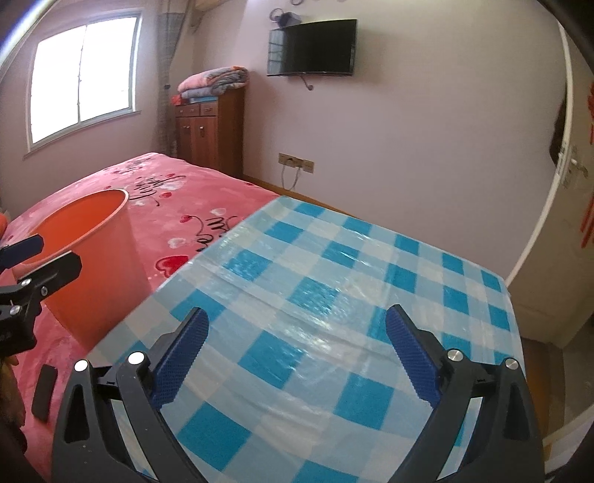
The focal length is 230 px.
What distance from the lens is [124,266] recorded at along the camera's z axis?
0.234m

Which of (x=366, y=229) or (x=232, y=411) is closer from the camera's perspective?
(x=232, y=411)

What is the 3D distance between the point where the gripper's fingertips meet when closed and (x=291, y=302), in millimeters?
173

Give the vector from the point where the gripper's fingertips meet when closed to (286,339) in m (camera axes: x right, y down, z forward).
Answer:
(-0.016, 0.073, 0.122)

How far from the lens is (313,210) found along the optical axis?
507 millimetres

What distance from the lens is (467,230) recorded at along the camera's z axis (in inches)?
45.06

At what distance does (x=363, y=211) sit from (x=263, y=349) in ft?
4.838

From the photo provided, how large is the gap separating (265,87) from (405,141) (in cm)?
121.7

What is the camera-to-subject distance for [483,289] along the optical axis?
13.63 inches

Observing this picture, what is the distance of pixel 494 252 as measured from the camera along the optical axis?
3.510 ft

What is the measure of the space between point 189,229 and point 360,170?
1208 millimetres

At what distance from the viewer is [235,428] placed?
159 millimetres

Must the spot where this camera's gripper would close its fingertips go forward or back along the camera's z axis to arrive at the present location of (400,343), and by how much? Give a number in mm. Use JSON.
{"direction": "back", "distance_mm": 37}

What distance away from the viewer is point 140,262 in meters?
0.287

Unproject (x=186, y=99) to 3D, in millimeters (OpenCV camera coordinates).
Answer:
(-1132, -1478, 1746)

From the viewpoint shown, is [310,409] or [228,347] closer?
[310,409]

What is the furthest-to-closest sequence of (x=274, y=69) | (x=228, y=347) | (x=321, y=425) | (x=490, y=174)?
(x=274, y=69)
(x=490, y=174)
(x=228, y=347)
(x=321, y=425)

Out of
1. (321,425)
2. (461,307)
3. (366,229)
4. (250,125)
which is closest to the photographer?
(321,425)

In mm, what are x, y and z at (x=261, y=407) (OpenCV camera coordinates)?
(-37, 158, 182)

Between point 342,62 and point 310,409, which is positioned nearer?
point 310,409

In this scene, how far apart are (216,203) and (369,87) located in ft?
3.847

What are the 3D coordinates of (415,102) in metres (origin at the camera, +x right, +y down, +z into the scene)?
(0.674, -0.829, 1.007)

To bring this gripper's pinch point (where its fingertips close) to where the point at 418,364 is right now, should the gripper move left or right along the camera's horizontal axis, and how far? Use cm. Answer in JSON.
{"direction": "right", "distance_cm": 4.6}

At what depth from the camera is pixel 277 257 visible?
367mm

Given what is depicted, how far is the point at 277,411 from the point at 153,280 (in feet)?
1.356

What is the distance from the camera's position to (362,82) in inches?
44.50

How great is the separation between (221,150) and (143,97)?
135.1 centimetres
